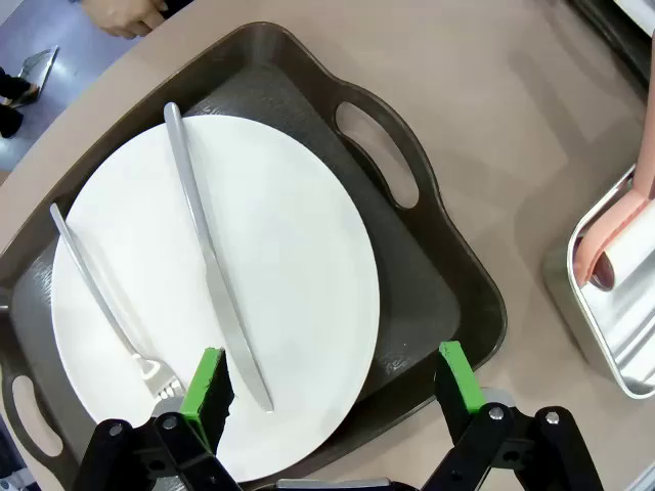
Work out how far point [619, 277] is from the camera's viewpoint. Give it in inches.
Around 7.0 in.
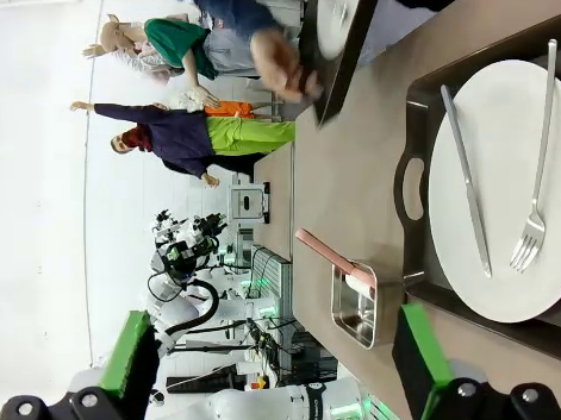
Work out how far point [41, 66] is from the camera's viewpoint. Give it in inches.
Around 166.0 in.
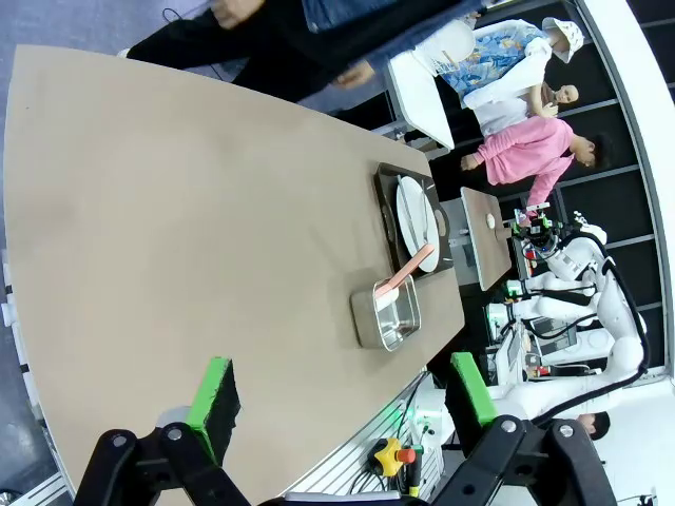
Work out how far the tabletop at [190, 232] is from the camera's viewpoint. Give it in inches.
Around 17.1 in.
